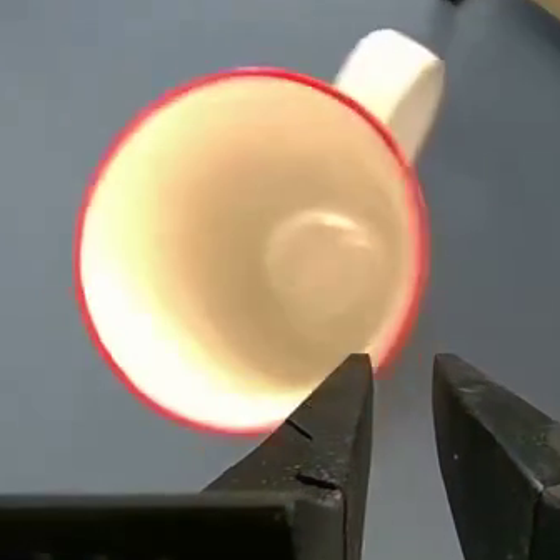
gripper tip distance to the mug: 3.5 inches
